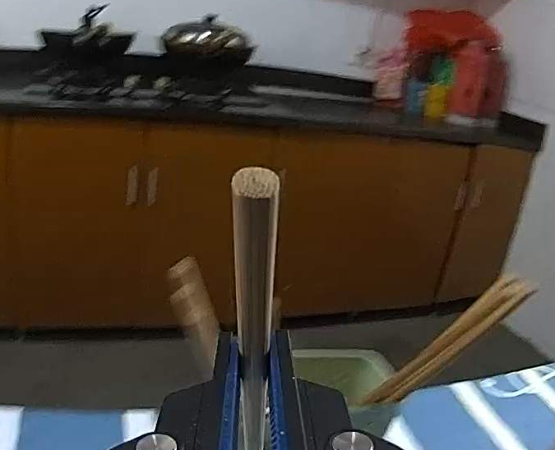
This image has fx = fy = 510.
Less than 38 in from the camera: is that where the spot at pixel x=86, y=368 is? No
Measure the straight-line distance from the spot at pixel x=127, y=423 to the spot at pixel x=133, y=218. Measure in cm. 102.6
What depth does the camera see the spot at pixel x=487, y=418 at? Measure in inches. 21.2
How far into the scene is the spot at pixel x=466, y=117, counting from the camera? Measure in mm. 1960
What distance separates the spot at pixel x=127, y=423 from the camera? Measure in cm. 44.5
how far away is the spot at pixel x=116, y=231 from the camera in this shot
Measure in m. 1.406
